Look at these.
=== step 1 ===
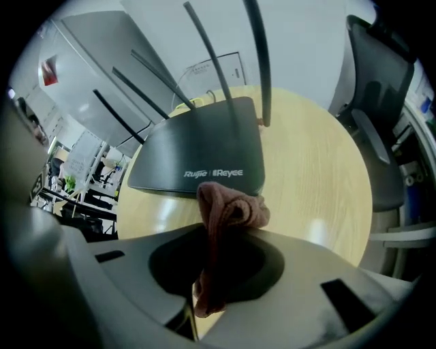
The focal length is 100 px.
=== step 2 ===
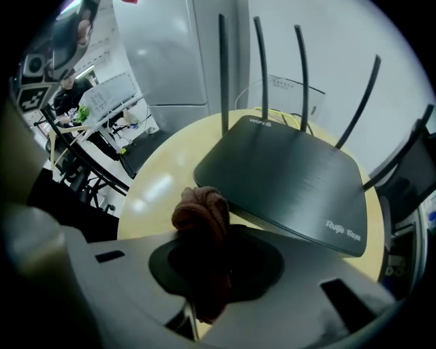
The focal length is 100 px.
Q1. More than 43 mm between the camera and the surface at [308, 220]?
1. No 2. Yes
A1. 2

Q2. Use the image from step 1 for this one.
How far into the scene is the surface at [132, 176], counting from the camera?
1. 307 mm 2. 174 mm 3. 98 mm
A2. 2

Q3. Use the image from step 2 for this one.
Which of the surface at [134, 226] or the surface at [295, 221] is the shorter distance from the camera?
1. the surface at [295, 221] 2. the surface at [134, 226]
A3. 1

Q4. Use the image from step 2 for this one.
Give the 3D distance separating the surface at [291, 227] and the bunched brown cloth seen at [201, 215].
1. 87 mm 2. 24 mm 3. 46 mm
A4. 1

